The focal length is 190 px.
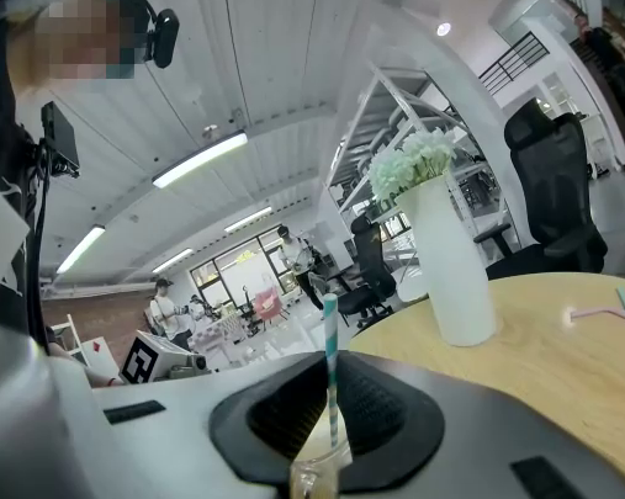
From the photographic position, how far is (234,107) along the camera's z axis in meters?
1.857

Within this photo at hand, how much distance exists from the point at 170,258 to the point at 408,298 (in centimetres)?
501.8

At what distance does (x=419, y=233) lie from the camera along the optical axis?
224mm

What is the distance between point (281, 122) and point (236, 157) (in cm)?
91.6

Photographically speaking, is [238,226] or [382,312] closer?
[382,312]

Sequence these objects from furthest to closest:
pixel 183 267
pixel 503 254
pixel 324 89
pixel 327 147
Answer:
1. pixel 183 267
2. pixel 327 147
3. pixel 324 89
4. pixel 503 254

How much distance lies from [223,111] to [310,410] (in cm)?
265.1

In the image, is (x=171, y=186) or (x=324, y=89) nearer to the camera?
(x=324, y=89)

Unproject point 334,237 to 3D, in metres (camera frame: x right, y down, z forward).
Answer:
(0.588, -0.333, 4.926)

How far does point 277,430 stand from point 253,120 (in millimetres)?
2888

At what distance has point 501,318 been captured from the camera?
7.55 inches

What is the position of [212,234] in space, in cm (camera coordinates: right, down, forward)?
(-240.4, -37.1, 426.3)

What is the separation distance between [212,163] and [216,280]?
273.9 cm

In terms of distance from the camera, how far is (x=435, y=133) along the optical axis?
0.177m

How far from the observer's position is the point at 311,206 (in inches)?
188.48

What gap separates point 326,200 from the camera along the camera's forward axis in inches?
182.64

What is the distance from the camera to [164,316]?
2338 millimetres

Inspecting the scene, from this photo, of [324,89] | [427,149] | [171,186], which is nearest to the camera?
[427,149]

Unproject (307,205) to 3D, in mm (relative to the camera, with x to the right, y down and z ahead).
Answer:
(-135, -1144, 4747)

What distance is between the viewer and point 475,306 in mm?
183

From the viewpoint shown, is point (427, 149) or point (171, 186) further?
point (171, 186)

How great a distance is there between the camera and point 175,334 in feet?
7.700

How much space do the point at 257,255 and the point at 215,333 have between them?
7.589ft
